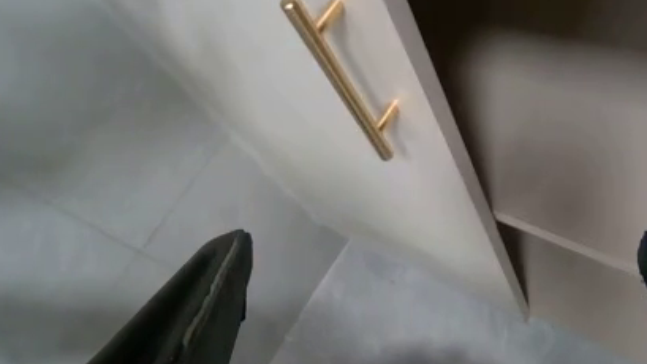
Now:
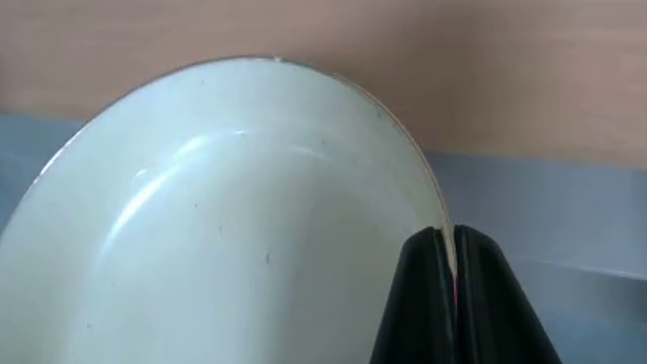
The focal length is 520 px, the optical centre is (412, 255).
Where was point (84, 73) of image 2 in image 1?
out of view
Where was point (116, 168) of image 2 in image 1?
out of view
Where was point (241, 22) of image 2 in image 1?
out of view
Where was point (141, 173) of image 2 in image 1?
out of view
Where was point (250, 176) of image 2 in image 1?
out of view
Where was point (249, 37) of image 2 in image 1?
out of view
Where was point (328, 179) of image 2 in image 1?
out of view
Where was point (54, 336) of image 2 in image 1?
out of view
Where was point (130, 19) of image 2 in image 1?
out of view
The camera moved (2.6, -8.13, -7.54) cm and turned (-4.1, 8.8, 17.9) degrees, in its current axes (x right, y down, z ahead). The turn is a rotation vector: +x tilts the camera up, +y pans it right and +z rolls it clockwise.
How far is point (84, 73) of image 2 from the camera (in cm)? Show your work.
Match in image 1: out of view, so can't triangulate
Estimated depth ≈ 28.4 cm
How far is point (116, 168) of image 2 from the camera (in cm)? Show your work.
Match in image 1: out of view, so can't triangulate
Estimated depth ≈ 18.4 cm
